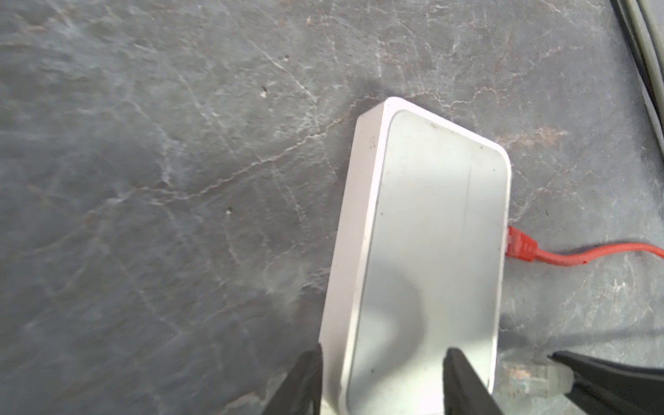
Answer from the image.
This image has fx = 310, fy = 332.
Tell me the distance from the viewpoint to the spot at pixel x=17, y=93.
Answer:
Depth: 9.0 centimetres.
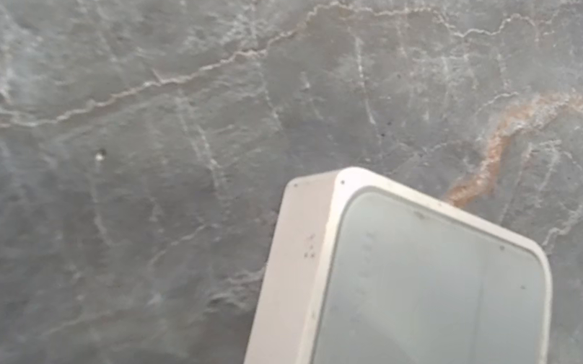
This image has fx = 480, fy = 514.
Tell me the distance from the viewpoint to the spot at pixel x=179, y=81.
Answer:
Depth: 10.4 centimetres.
